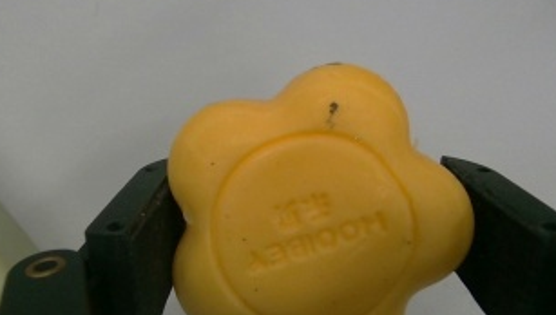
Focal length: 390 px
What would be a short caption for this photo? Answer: Yellow flower-shaped object in a gripper
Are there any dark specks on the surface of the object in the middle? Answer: Yes, a few dark specks.
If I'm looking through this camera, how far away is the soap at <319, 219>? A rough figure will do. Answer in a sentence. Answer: Relative to the camera, the soap at <319, 219> sits at a depth of 7 centimeters.
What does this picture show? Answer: A yellow, flower-shaped object with embossed lettering, possibly a bar of soap, sits between two dark gripper fingers against a plain pale background.
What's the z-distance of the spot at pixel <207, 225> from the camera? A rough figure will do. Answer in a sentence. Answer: The distance between the camera and the spot at pixel <207, 225> comes out to 7 centimeters.
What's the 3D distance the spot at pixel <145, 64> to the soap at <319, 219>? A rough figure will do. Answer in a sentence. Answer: Going straight from the spot at pixel <145, 64> to the soap at <319, 219> covers 15 centimeters.
